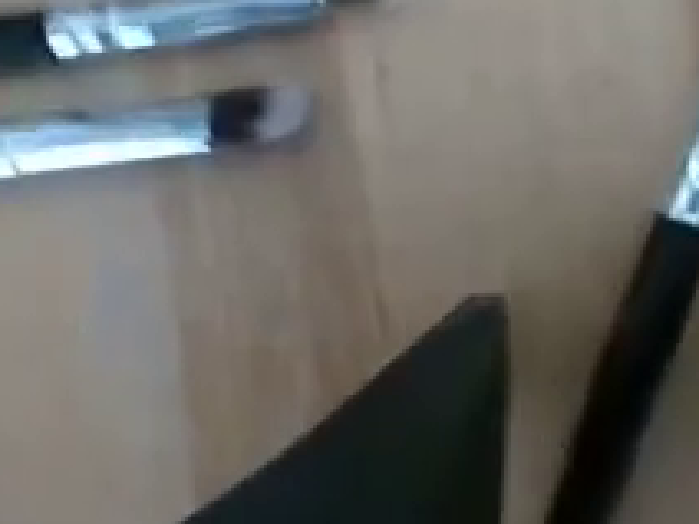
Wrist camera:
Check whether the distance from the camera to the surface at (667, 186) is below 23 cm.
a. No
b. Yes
b.
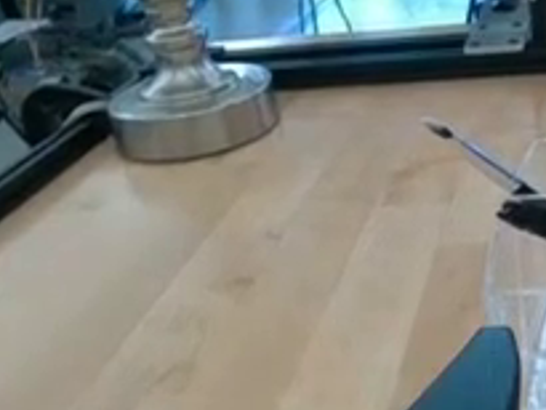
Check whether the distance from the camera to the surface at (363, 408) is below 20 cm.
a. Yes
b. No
b.
